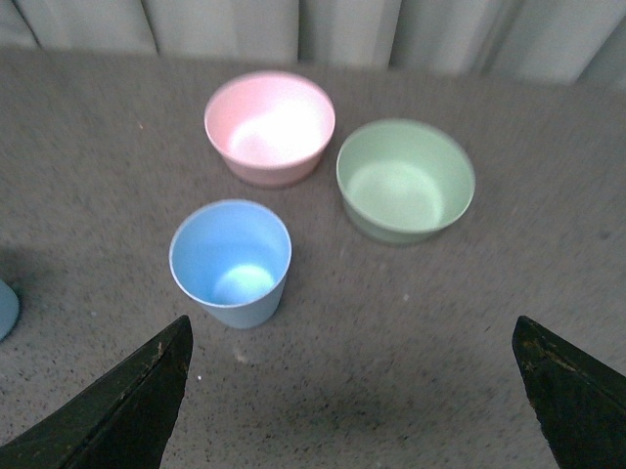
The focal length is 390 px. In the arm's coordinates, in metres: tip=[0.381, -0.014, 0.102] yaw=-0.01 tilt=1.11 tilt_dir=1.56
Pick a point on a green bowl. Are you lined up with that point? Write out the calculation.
Green bowl: pixel (405, 176)
Where the gripper would land if it went straight down: (319, 433)
Offset right in the image ≈ 0.082 m
Offset up in the image ≈ 0.226 m
Image right, in the arm's axes = (cos(yaw), sin(yaw)) = (cos(-0.01), sin(-0.01)) = (1.000, -0.010)
Image up, in the arm's axes = (-sin(yaw), cos(yaw)) = (0.010, 1.000)
Move = offset right × image right + offset up × image up = 0.082 × (1.000, -0.010) + 0.226 × (0.010, 1.000) = (0.084, 0.225) m
New position = tip + move = (0.381, -0.014) + (0.084, 0.225) = (0.465, 0.211) m
Distance to move = √(0.084² + 0.225²) = 0.240 m
Lined up (within 0.02 m)? 0.240 ≥ 0.02, so no
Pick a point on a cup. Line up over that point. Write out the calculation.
Cup: pixel (231, 246)
Where the gripper would land if it went straight down: (319, 433)
Offset right in the image ≈ -0.070 m
Offset up in the image ≈ 0.122 m
Image right, in the arm's axes = (cos(yaw), sin(yaw)) = (cos(-0.01), sin(-0.01)) = (1.000, -0.010)
Image up, in the arm's axes = (-sin(yaw), cos(yaw)) = (0.010, 1.000)
Move = offset right × image right + offset up × image up = -0.070 × (1.000, -0.010) + 0.122 × (0.010, 1.000) = (-0.069, 0.123) m
New position = tip + move = (0.381, -0.014) + (-0.069, 0.123) = (0.312, 0.109) m
Distance to move = √((-0.069)² + 0.123²) = 0.141 m
Lined up already (within 0.02 m)? 0.141 ≥ 0.02, so no
